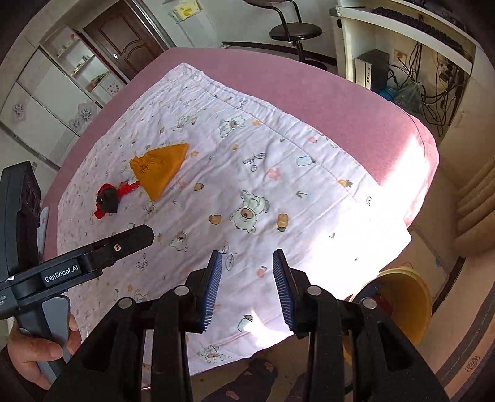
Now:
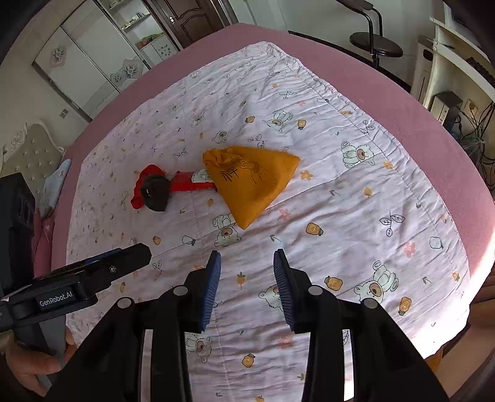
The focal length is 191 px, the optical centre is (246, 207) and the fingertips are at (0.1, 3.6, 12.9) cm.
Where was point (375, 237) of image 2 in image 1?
[241, 175]
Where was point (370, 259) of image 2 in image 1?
[237, 192]
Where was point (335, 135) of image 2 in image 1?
[214, 119]
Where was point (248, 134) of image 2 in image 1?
[161, 141]
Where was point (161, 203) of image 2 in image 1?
[111, 205]
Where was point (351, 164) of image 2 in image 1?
[226, 134]
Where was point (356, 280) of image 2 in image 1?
[229, 211]
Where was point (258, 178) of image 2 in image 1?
[162, 167]
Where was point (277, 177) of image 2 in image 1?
[172, 160]
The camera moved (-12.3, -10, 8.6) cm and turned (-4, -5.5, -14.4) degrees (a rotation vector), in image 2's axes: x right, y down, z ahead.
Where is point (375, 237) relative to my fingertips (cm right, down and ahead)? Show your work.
In image 1: (241, 175)
Lens distortion: too large to triangulate
Depth ≈ 19.0 cm
Right of the camera ≈ 15.6 cm
Down from the camera ≈ 3.7 cm
Offset = (right, down, depth) - fingertips = (15.6, 3.7, 19.0) - (0.1, 3.6, 12.9) = (15.5, 0.1, 6.1) cm
Between the fingers? no
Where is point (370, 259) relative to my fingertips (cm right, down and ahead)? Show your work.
In image 1: (237, 192)
Lens distortion: too large to triangulate
Depth ≈ 18.3 cm
Right of the camera ≈ 14.6 cm
Down from the camera ≈ 6.1 cm
Offset = (right, down, depth) - fingertips = (14.6, 6.1, 18.3) - (0.1, 3.6, 12.9) = (14.5, 2.5, 5.4) cm
Between the fingers? no
